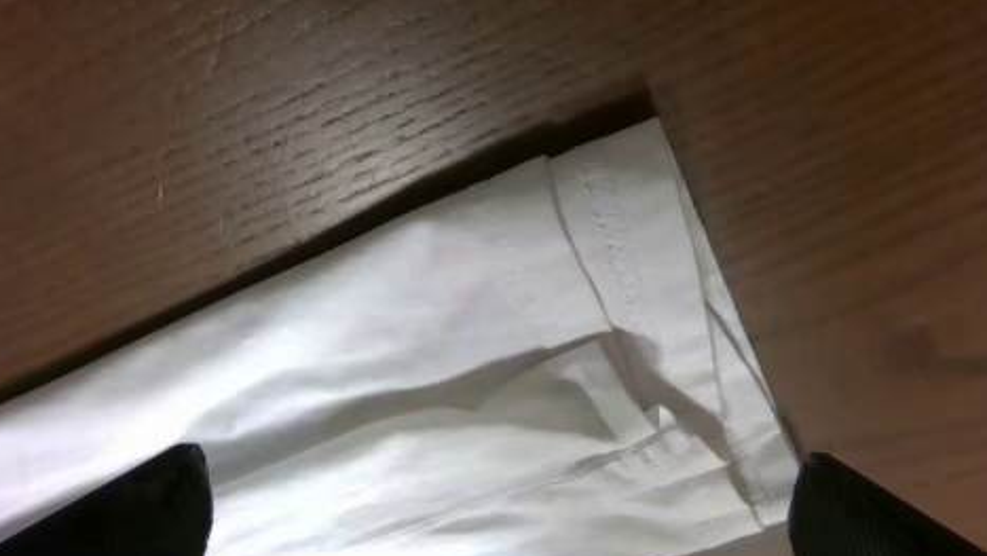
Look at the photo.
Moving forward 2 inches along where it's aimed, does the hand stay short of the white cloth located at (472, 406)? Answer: Yes
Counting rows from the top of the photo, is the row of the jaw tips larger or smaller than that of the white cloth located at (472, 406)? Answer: Larger
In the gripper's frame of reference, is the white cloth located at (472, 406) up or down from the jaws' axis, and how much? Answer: Down by 2.0 inches
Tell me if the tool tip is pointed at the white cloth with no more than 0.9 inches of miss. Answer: No
